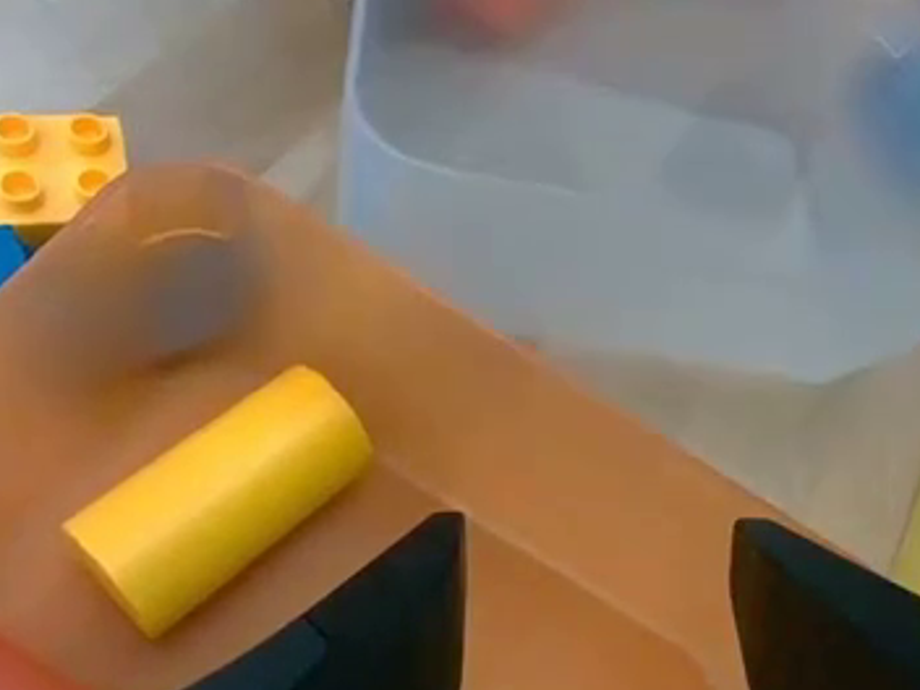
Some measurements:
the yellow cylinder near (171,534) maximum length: 6 cm.
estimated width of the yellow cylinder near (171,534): 3 cm.
